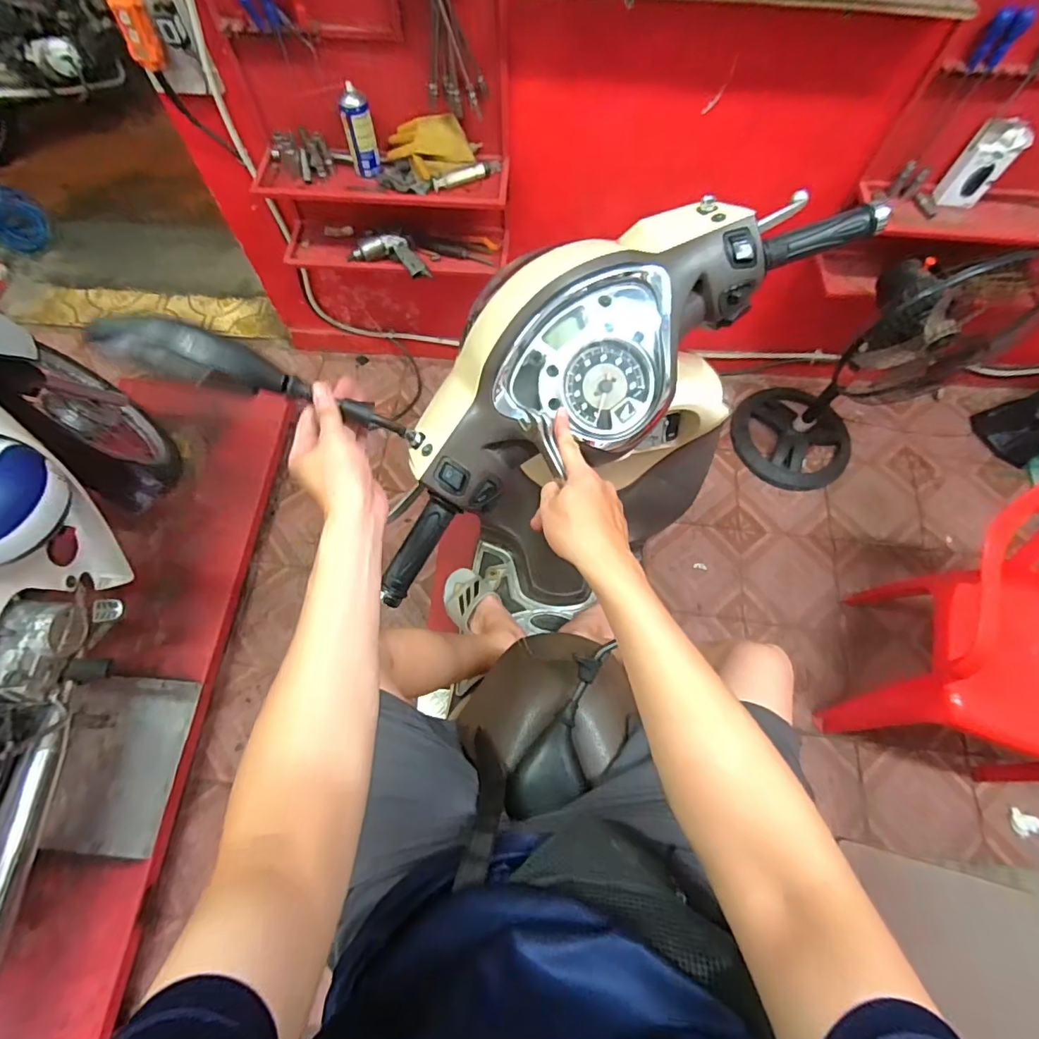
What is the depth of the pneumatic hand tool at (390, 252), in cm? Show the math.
Opposite edges: (349, 253), (432, 275)
Actual size parallel to the image plane ≈ 23.3 cm
Apparent size = sqrt((432 - 349)^2 + (275 - 253)^2) = 86 px
Focal length ≈ 520 px
Depth = focal length * actual size / apparent size = 520 * 23.3 / 86 = 140.9 cm
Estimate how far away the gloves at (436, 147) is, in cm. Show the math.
Opposite edges: (386, 153), (475, 154)
Actual size parallel to the image plane ≈ 20.9 cm
Apparent size = sqrt((475 - 386)^2 + (154 - 153)^2) = 89 px
Depth = focal length * actual size / apparent size = 520 * 20.9 / 89 = 122.1 cm
